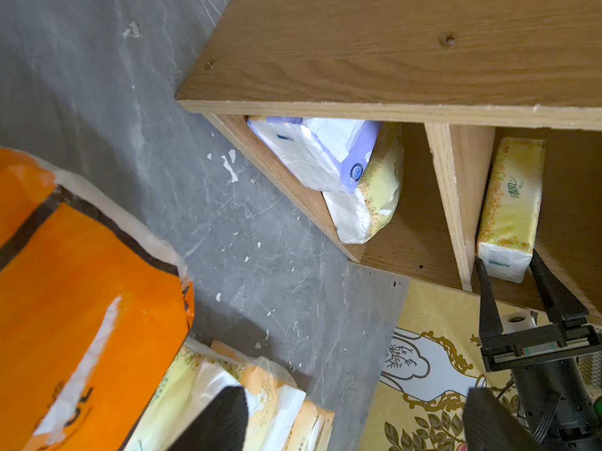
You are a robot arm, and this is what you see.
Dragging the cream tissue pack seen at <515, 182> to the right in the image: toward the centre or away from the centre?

Away from the centre.

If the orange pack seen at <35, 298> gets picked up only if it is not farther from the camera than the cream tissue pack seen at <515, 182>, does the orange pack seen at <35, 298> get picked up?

Yes.

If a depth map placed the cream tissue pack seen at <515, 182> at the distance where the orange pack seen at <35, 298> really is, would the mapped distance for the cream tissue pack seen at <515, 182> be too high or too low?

Too low.

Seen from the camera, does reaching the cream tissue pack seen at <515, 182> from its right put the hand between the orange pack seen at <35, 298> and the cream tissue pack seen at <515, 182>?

No.

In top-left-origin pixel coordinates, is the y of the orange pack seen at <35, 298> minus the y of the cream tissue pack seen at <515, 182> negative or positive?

Positive.

